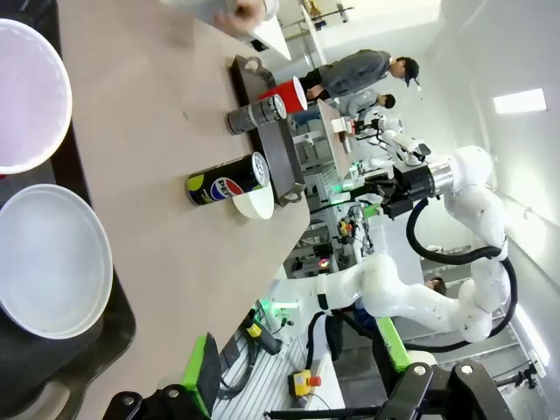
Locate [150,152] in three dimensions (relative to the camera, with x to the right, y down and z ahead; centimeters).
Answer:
(-17.3, -9.1, 42.0)

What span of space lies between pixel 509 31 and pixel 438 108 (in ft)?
5.798

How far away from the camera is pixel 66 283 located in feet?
0.805

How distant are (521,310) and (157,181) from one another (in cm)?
420.4

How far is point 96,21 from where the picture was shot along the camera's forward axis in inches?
12.86

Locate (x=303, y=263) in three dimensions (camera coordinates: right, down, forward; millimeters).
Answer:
(323, 501, 3352)

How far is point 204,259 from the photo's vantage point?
1.631 feet

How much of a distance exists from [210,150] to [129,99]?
0.204 m

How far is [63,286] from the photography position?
24.1cm

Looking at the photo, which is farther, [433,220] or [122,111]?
[433,220]

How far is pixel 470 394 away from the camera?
0.072m

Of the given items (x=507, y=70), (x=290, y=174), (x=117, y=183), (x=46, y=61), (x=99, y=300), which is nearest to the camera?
(x=46, y=61)

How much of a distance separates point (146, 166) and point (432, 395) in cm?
41.7

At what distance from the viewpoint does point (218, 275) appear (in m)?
0.521

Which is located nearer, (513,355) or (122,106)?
(122,106)

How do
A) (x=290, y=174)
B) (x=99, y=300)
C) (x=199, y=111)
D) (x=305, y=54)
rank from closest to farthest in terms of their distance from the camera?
(x=99, y=300) → (x=199, y=111) → (x=290, y=174) → (x=305, y=54)

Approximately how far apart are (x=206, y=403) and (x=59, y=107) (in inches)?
7.93

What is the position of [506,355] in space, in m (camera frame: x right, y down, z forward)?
(2.837, 1.688, 2.849)

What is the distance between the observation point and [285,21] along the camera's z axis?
3.330 metres

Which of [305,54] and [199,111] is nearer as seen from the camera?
[199,111]

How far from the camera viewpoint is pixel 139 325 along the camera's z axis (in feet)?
1.114

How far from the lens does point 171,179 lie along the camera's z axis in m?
0.457

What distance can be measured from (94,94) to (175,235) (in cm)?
22.5
